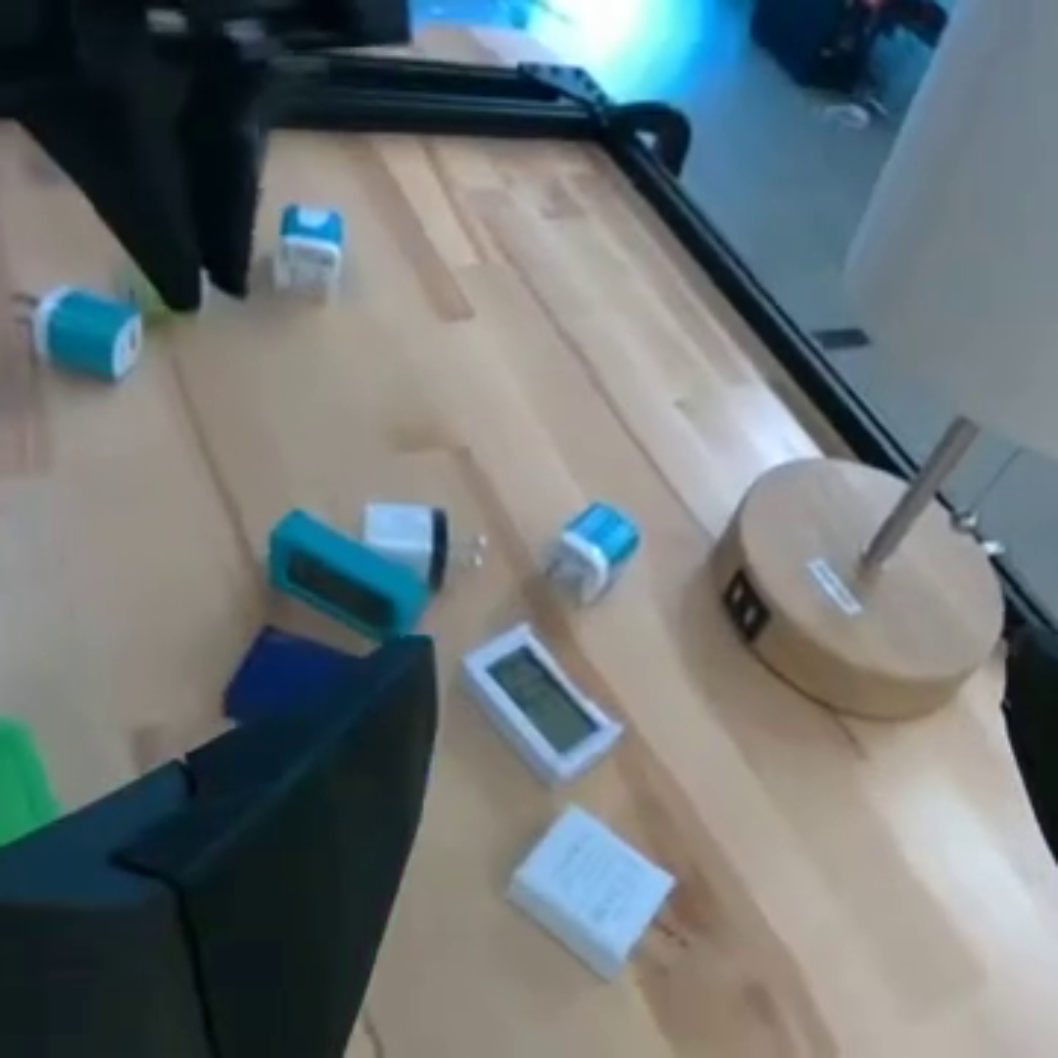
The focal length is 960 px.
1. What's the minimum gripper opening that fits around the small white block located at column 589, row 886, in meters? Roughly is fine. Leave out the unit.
0.05
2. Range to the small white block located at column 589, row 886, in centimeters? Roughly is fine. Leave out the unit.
32
